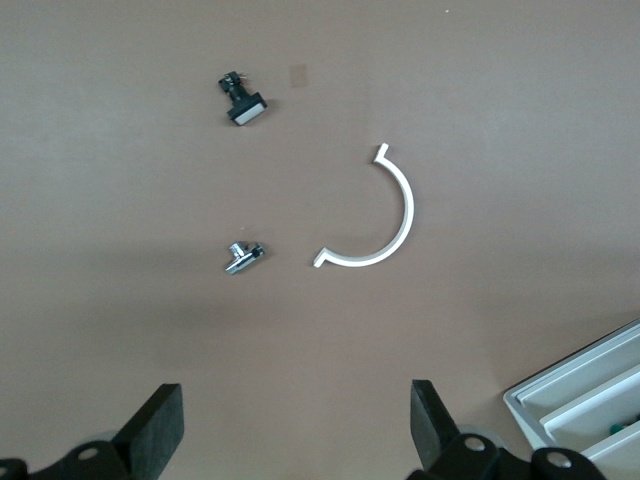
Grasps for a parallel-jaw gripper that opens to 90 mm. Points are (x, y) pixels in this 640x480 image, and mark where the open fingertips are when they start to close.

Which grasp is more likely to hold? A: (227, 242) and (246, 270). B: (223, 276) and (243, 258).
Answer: A

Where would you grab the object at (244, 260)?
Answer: [[230, 237], [253, 269]]

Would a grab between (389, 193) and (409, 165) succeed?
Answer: Yes

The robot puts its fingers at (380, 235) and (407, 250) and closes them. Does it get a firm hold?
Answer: Yes

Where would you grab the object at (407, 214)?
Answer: [[389, 230], [408, 241]]

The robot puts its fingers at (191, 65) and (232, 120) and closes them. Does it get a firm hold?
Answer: No

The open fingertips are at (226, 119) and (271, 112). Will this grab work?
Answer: No

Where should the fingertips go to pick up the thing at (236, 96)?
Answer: [[219, 73], [261, 121]]

